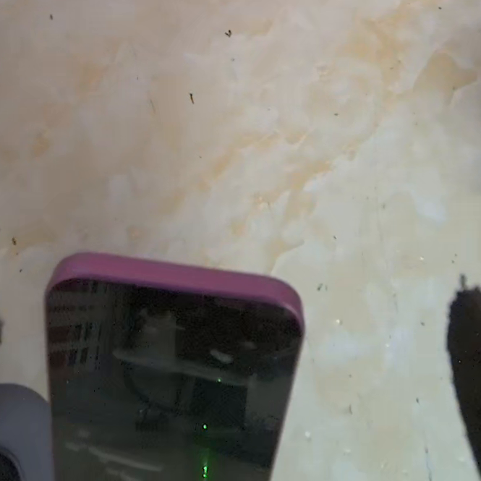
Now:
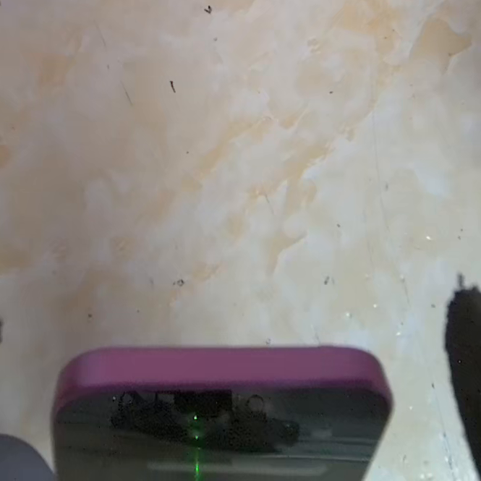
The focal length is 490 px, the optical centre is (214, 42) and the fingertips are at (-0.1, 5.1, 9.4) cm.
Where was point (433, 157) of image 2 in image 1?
[431, 182]
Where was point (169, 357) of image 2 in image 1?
[140, 266]
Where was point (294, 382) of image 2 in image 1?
[229, 294]
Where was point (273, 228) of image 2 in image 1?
[272, 233]
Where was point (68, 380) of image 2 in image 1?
[57, 273]
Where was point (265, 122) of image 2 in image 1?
[273, 137]
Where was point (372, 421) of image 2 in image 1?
[289, 344]
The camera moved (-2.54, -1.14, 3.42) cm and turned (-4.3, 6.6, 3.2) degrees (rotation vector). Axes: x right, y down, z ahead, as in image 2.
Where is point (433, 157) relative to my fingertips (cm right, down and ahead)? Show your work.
In image 1: (431, 182)
Lens distortion: small
Without the rotation = (431, 182) rotated by (4.3, -6.6, -3.2) degrees = (369, 128)
Shift in x = 369 - 433 = -64 px
Pixels from centre = 369 - 214 = 155 px
Depth = (focal length · move right - pixels from centre · move ahead) / shift = (490 · (-2.54) - 155 · 3.42) / (-64) = (-1244.6 - 530.1) / (-64) = -1774.7 / (-64) = 27.7 cm
Right of the camera ≈ 12.4 cm
Down from the camera ≈ 6.1 cm
From the fingertips = (right, down, depth) - fingertips = (12.4, 6.1, 27.7) - (-0.1, 5.1, 9.4) = (12.5, 1.0, 18.3) cm
Between the fingers? no
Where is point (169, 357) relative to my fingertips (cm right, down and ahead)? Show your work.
In image 1: (140, 266)
Lens distortion: small
Without the rotation = (140, 266) rotated by (4.3, -6.6, -3.2) degrees = (96, 233)
Shift in y = 233 - 357 = -124 px
Pixels from centre = 233 - 42 = 191 px
Depth = (focal length · move down - pixels from centre · move ahead) / shift = (490 · (-1.14) - 191 · 3.42) / (-124) = (-558.6 - 653.22) / (-124) = -1211.82 / (-124) = 9.8 cm
Right of the camera ≈ -0.9 cm
Down from the camera ≈ 5.9 cm
From the fingertips = (right, down, depth) - fingertips = (-0.9, 5.9, 9.8) - (-0.1, 5.1, 9.4) = (-0.8, 0.8, 0.4) cm
Between the fingers? yes
